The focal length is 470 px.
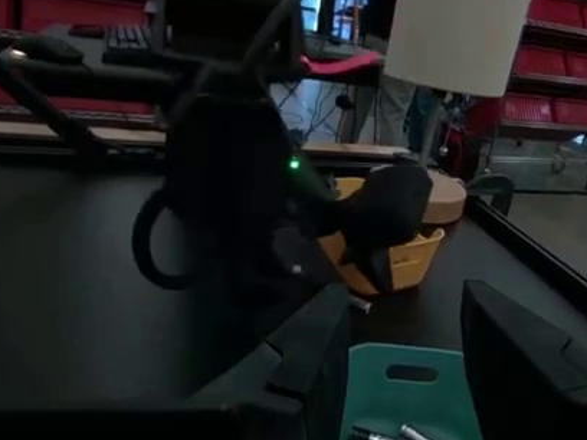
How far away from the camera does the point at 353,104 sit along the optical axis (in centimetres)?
135.4

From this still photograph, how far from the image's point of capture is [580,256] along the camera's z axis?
243.2 centimetres

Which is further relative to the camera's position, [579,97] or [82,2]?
[579,97]

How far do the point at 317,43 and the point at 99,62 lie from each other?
0.45 meters

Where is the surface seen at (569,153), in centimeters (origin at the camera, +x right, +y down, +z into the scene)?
(220.4, -53.7, 351.8)

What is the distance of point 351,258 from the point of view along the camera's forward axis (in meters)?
0.33

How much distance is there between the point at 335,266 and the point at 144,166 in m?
0.35

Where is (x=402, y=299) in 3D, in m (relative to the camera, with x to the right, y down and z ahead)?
(0.103, 0.076, 0.436)

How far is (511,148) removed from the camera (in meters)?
3.44

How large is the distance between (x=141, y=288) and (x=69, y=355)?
8.7 centimetres

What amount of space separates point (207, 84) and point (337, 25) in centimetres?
136.7

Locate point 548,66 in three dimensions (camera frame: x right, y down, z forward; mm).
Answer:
(1877, -1130, 3248)

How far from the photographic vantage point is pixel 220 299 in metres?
0.41

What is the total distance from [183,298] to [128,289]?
4.5 centimetres

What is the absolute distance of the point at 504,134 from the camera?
3338 millimetres

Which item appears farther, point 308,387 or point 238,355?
point 238,355

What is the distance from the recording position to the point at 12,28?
2341mm

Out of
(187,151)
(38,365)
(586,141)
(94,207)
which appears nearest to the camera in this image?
(187,151)

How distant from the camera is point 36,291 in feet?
1.28

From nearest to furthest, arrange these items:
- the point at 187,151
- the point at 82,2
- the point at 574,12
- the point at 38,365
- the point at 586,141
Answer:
the point at 187,151 < the point at 38,365 < the point at 82,2 < the point at 574,12 < the point at 586,141

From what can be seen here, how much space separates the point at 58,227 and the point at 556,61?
12.137 ft

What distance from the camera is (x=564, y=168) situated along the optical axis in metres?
3.49

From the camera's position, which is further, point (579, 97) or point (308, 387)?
point (579, 97)
